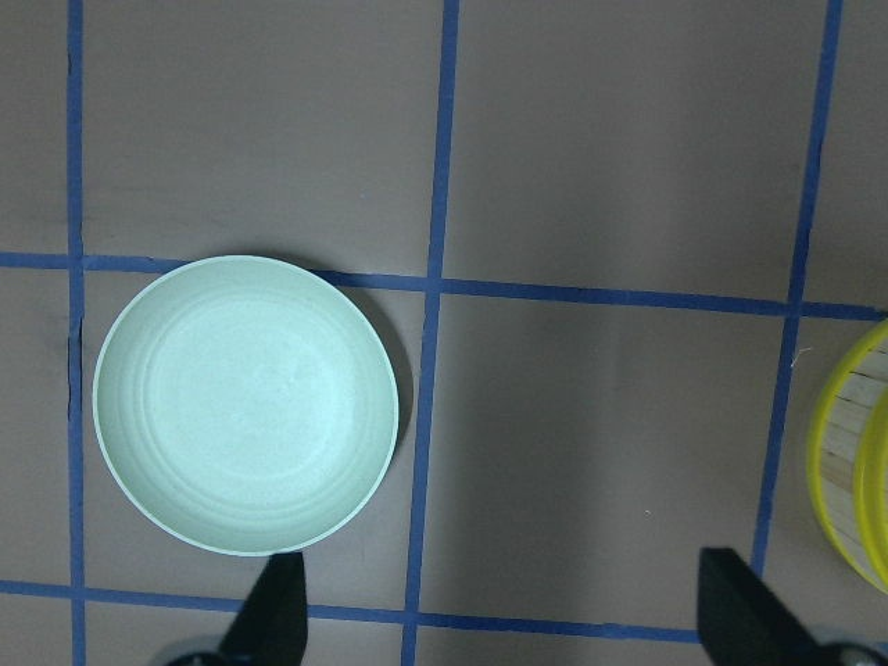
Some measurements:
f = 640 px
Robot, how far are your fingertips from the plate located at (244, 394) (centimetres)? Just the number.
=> 32.2
